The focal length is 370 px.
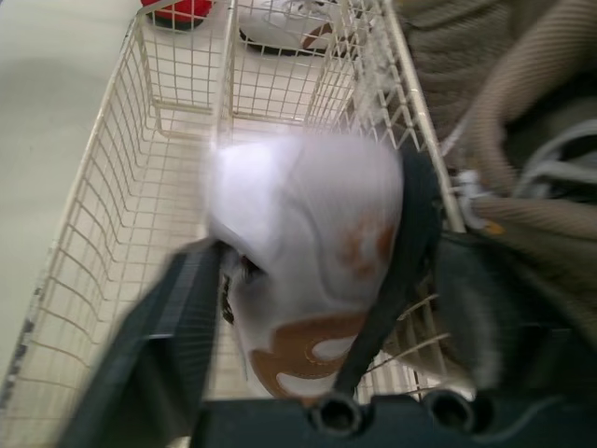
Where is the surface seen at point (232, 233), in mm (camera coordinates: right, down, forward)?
(-15, 1, 85)

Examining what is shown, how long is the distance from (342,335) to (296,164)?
5.4 centimetres

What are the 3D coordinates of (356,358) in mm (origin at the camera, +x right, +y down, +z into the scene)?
(18, 40, 112)

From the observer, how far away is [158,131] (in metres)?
0.347

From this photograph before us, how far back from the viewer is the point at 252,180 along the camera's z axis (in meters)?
0.087

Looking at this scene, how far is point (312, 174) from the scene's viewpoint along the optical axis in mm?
86

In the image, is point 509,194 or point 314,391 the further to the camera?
point 314,391

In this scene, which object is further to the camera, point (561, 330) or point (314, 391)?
point (314, 391)

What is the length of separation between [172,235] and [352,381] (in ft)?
0.712

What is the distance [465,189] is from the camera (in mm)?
96

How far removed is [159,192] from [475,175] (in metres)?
0.275

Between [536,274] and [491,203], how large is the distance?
0.068 ft

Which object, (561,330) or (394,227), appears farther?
(394,227)

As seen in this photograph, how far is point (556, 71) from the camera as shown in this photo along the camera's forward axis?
86 millimetres

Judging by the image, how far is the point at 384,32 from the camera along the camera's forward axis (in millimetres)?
162

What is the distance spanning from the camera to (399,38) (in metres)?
0.149

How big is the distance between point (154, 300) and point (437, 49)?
5.54 inches

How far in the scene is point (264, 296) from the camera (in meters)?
0.095

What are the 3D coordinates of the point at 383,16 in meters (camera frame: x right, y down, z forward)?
(0.039, -0.097, 0.164)

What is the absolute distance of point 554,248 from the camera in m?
0.074

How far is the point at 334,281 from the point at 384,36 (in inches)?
4.88
